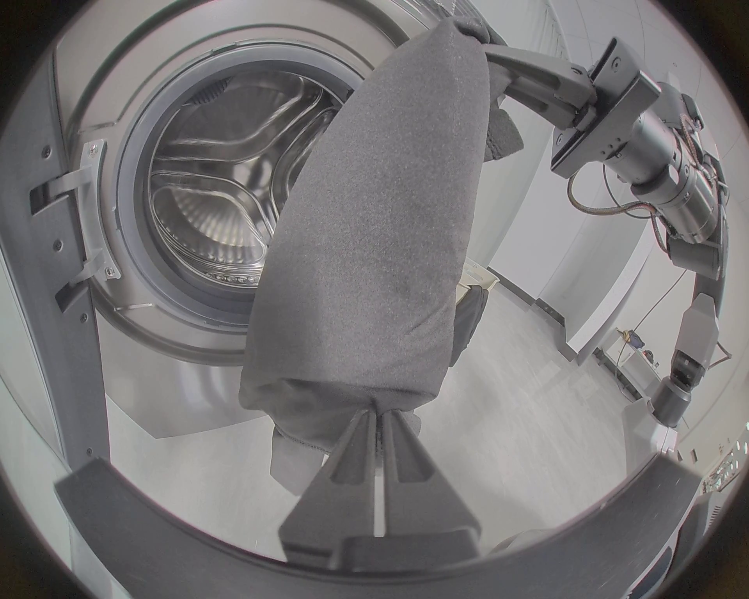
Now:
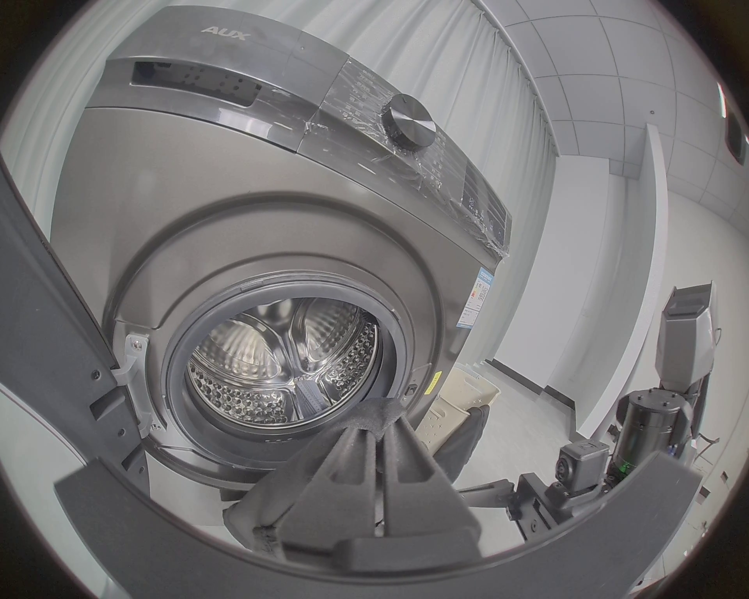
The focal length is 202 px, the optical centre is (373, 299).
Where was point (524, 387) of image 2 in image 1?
[517, 296]
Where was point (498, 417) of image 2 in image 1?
[492, 317]
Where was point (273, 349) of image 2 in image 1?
[255, 222]
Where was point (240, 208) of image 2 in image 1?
out of view
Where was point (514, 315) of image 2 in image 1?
[512, 223]
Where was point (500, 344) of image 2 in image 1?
[497, 249]
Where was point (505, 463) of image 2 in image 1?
[499, 359]
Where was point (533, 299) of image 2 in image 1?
[533, 208]
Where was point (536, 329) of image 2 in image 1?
[533, 239]
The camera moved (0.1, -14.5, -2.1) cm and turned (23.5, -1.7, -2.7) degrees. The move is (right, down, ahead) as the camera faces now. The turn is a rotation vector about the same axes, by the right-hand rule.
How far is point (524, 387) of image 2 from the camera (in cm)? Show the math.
In image 1: (517, 296)
Lens distortion: too large to triangulate
Depth ≈ 184.4 cm
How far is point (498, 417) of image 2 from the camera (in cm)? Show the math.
In image 1: (492, 317)
Lens distortion: too large to triangulate
Depth ≈ 115.2 cm
